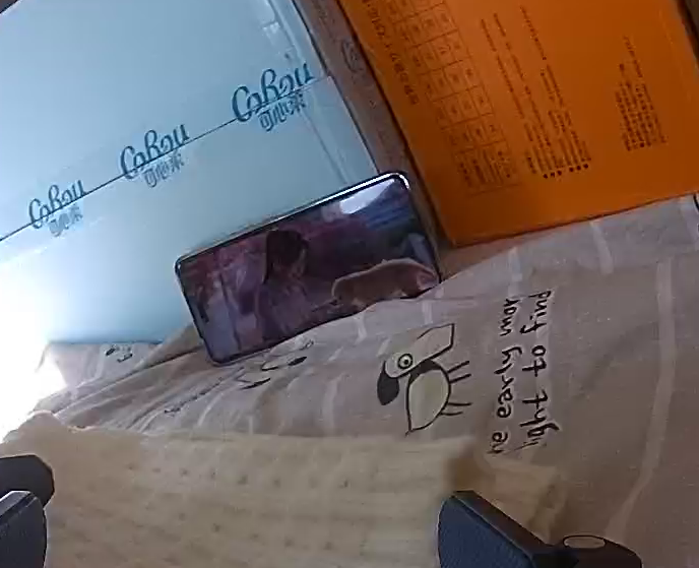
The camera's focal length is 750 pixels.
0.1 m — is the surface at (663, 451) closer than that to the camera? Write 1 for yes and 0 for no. 0
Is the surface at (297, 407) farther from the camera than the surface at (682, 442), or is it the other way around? The surface at (297, 407)
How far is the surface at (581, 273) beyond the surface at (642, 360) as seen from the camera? Approx. 0.098 m
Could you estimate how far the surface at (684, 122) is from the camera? Approx. 0.385 m
